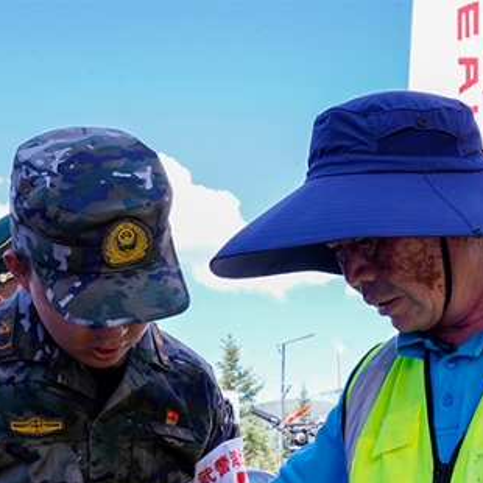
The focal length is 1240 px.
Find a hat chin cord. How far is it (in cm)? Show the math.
Pixel: (446, 273)
Edges: (444, 237), (446, 312)
Apparent size = √((446 − 444)² + (312 − 237)²) = 75 px
Actual size ≈ 7.5 cm
Depth = focal length × actual size ÷ apparent size = 1240 × 7.5 ÷ 75 = 124.0 cm
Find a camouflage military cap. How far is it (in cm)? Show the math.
Pixel: (97, 226)
Edges: (50, 131), (144, 321)
Apparent size = √((144 − 50)² + (321 − 131)²) = 212 px
Actual size ≈ 23.1 cm
Depth = focal length × actual size ÷ apparent size = 1240 × 23.1 ÷ 212 = 135.1 cm
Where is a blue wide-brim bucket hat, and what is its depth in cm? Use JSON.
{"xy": [399, 187], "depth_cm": 121.8}
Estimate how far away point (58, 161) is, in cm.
135.1
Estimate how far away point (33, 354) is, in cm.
142.7
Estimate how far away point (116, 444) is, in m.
1.447
